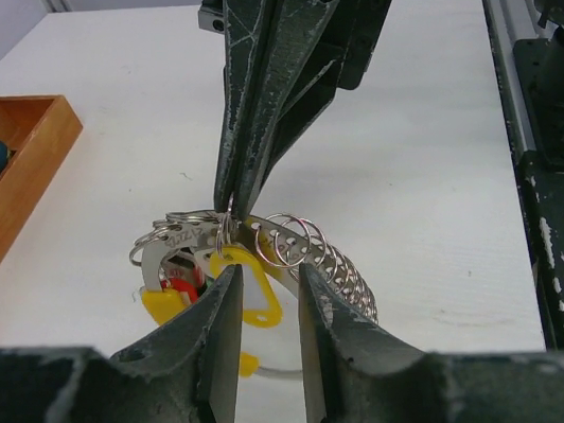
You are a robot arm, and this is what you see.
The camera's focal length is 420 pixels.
From where the picture was taken, the surface at [86, 264] is about 36 cm away.
From where the picture was taken, the surface at [68, 239] is about 38 cm away.
In this photo, of the surface at [417, 264] and the surface at [191, 235], the more distant one is the surface at [417, 264].
Measured point to point, the surface at [9, 197] and the surface at [417, 264] are 37 cm apart.
